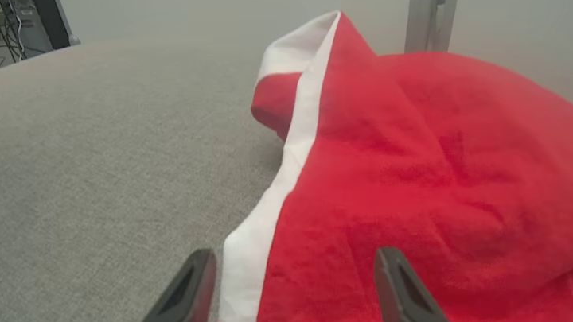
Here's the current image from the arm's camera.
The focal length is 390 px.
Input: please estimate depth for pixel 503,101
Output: 17.0 centimeters.
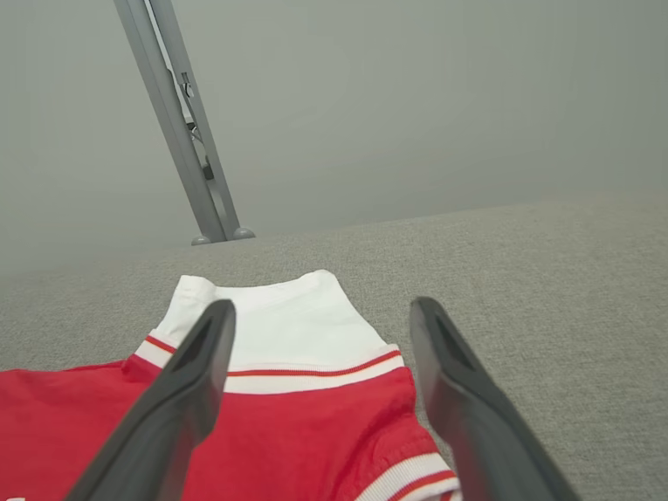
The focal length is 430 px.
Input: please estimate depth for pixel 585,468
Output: 18.0 centimeters.
